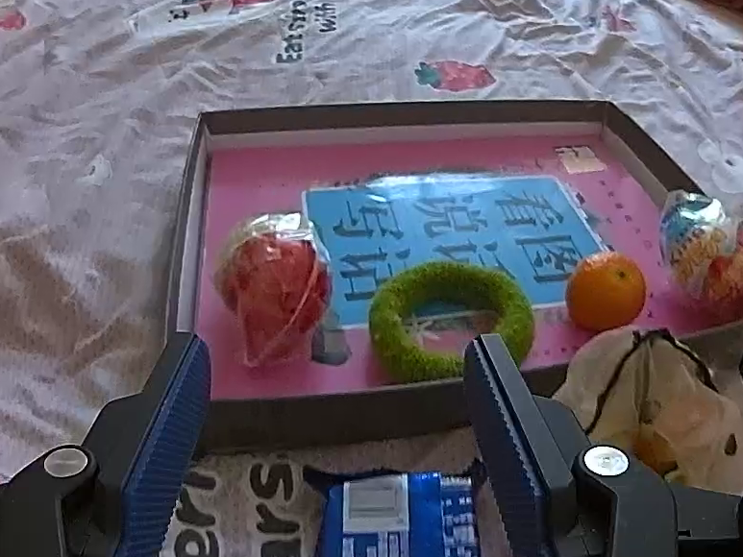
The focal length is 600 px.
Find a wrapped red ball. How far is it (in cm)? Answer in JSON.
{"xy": [273, 284], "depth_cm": 23.6}
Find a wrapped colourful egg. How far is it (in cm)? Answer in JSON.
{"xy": [718, 251], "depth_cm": 24.6}
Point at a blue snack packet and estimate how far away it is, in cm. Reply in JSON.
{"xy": [401, 552], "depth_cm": 16.2}
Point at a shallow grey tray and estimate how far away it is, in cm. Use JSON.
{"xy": [190, 245], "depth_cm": 30.0}
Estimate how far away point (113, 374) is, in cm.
24.6
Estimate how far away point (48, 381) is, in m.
0.239
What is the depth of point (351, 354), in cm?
25.9
